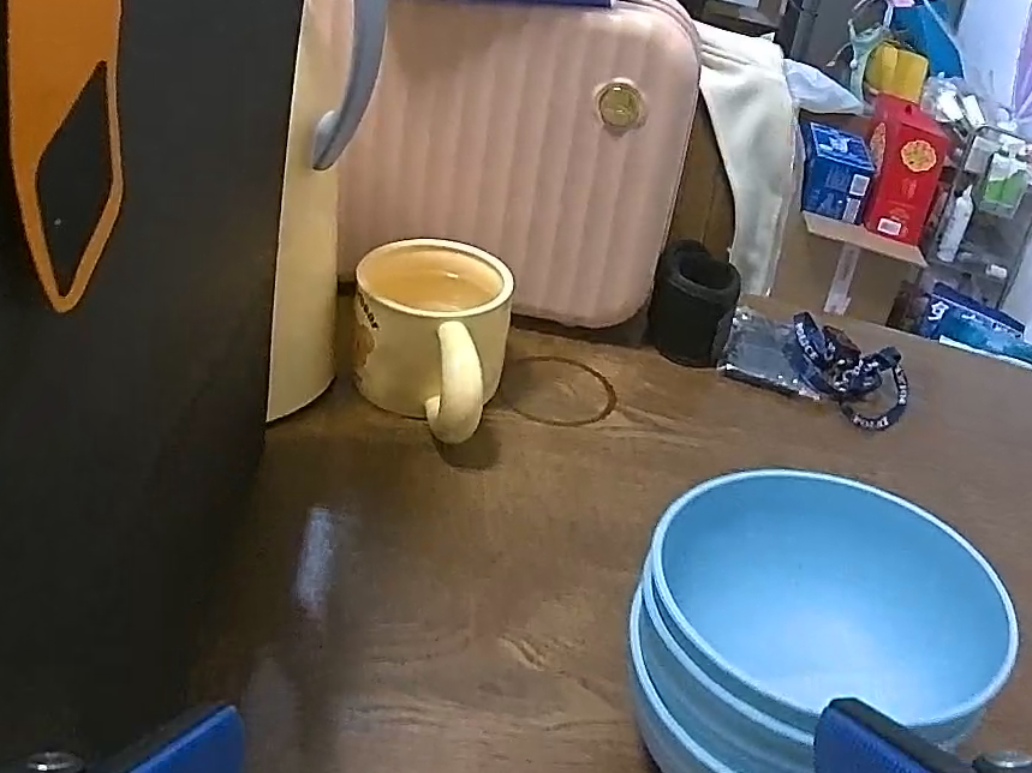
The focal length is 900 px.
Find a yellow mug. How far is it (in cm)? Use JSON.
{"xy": [417, 348], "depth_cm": 51.1}
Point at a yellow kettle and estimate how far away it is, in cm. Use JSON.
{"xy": [317, 132], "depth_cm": 42.0}
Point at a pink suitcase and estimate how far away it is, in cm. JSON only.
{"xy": [524, 132], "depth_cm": 54.1}
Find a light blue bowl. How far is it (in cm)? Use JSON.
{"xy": [798, 587], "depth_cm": 41.0}
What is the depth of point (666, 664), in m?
0.32
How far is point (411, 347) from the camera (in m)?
0.51
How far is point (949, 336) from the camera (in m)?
1.83
